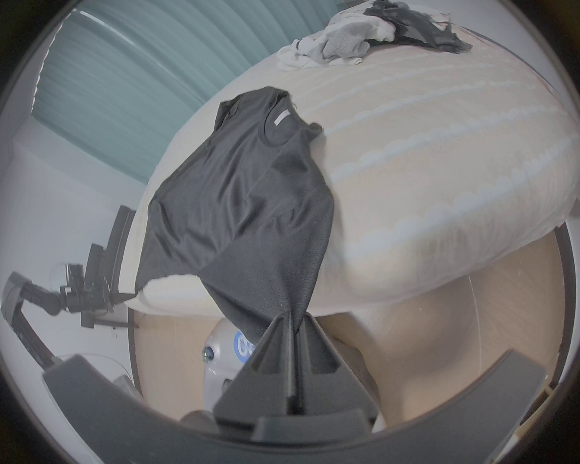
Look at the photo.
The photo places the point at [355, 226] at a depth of 13 cm.
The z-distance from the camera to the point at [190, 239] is 24 cm.
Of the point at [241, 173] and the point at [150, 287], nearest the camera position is the point at [241, 173].
